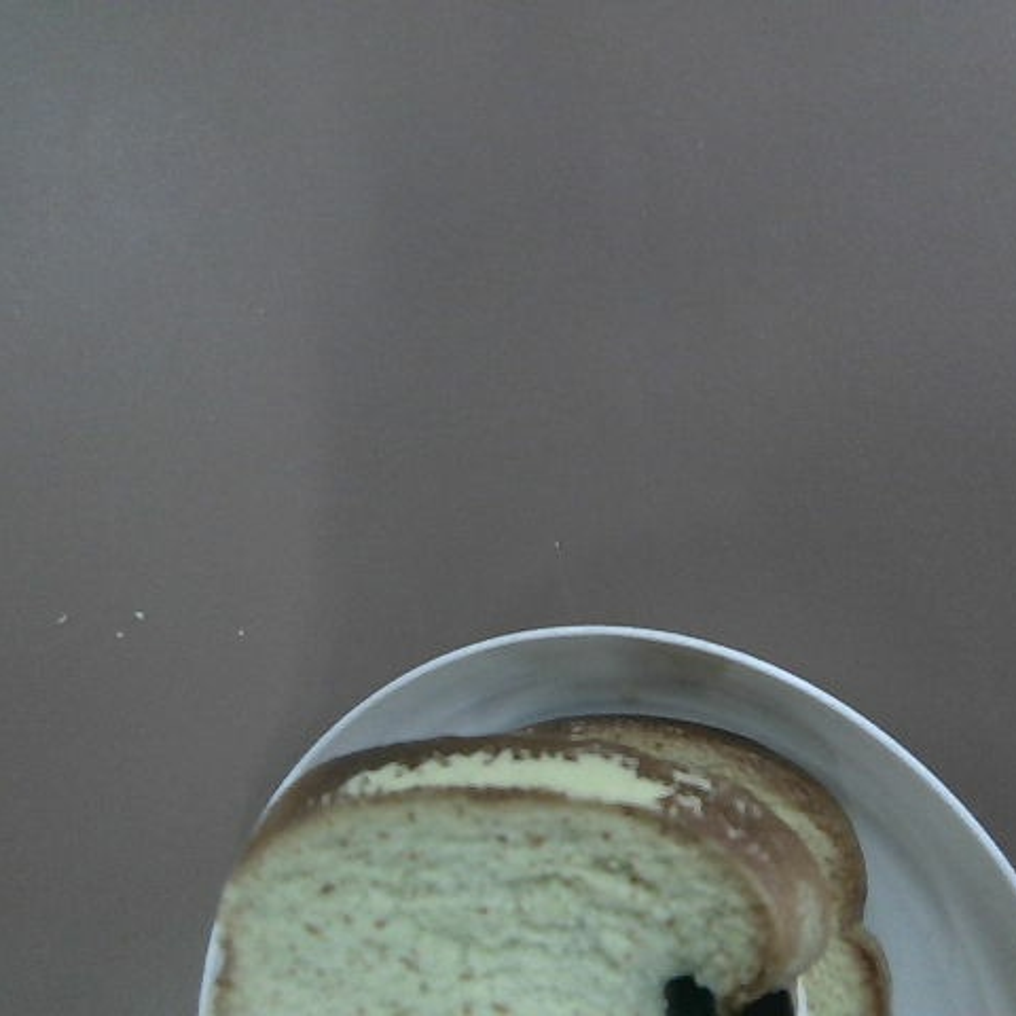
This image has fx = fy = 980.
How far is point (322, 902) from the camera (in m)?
0.156
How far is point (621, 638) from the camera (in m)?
0.217
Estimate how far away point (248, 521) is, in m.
0.275
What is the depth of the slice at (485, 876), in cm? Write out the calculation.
Real span ~ 9.6 cm
Edges: (233, 876), (820, 876)
Span in the image = 820 - 233 = 587 px
Depth = focal length * real span / span in the image = 980 * 9.6 / 587 = 16.0 cm
